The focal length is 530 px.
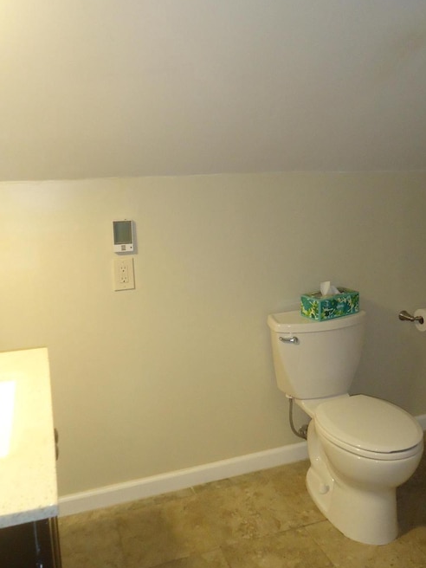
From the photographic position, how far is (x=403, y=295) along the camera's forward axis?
2.60 metres

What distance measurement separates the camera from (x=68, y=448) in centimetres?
222

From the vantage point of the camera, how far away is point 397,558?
1.97 m

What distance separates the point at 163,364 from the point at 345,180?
1149 millimetres

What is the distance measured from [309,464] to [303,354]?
646 millimetres

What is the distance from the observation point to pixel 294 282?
239 cm

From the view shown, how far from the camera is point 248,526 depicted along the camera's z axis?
216cm

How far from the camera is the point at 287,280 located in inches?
93.7

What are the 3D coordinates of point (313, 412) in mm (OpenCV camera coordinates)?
(426, 541, 2238)

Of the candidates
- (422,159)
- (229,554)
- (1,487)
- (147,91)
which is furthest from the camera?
(422,159)

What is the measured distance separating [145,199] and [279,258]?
65cm

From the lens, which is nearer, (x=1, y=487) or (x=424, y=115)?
(x=1, y=487)

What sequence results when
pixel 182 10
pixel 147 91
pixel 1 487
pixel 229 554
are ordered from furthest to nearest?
pixel 229 554
pixel 147 91
pixel 182 10
pixel 1 487

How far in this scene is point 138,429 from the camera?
2.30 metres

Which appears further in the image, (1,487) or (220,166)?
(220,166)

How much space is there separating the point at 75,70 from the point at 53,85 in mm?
90

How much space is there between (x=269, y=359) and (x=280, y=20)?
145 centimetres

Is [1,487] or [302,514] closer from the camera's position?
[1,487]

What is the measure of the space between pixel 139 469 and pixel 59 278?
3.00 ft

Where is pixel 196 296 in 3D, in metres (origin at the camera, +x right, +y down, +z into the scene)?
(-0.07, 0.05, 2.27)

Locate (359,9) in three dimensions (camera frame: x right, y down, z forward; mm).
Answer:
(429, -803, 1515)

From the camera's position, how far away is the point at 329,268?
2.44 meters

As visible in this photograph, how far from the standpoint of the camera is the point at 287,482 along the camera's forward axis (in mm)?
2431
